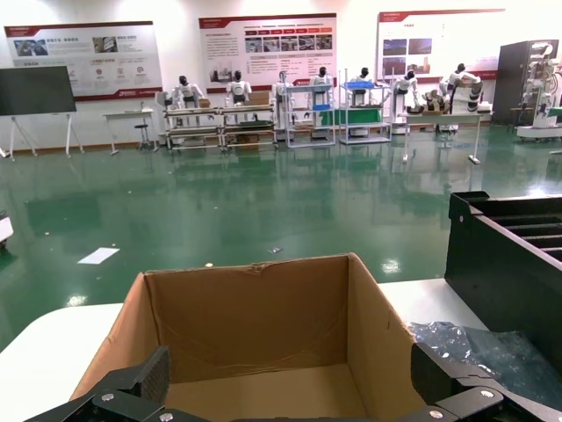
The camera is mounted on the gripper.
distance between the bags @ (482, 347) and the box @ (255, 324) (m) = 0.30
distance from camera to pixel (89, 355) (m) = 0.48
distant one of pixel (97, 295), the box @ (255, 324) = pixel (97, 295)
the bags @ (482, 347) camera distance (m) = 0.45
